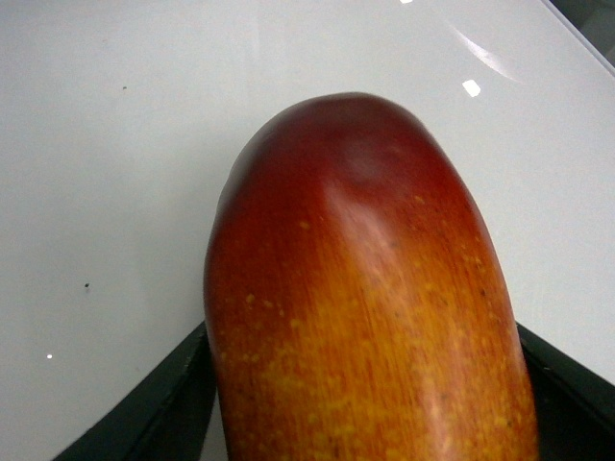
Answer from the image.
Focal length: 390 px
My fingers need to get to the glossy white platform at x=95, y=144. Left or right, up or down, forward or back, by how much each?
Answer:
Left: 8.1 cm / up: 3.3 cm / forward: 5.0 cm.
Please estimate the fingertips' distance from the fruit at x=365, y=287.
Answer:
4.1 cm.
